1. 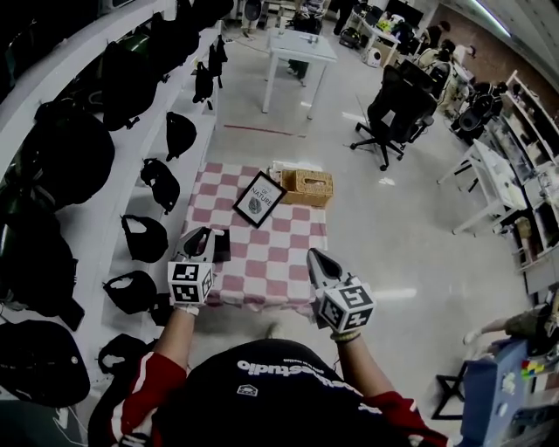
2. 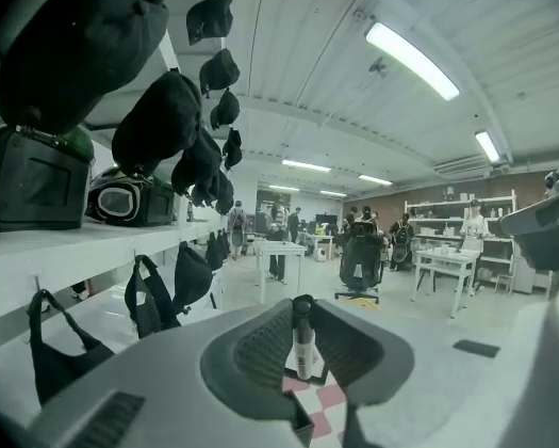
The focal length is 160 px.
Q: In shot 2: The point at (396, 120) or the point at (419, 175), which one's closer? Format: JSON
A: {"value": "point at (396, 120)"}
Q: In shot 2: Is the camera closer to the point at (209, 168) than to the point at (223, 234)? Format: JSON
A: {"value": true}
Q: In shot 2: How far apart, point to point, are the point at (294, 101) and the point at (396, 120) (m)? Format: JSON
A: {"value_m": 1.68}
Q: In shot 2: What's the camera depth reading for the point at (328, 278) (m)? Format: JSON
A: {"value_m": 3.02}
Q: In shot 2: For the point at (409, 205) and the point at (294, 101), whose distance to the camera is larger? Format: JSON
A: {"value": "point at (409, 205)"}
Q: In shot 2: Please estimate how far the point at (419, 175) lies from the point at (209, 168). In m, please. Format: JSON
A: {"value_m": 5.21}
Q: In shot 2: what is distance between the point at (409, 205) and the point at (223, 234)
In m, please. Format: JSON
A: {"value_m": 4.82}
